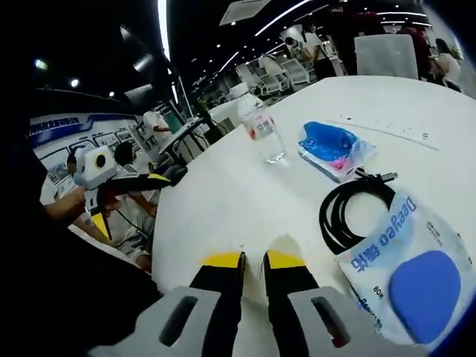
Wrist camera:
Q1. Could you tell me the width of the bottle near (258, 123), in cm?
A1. 5.5

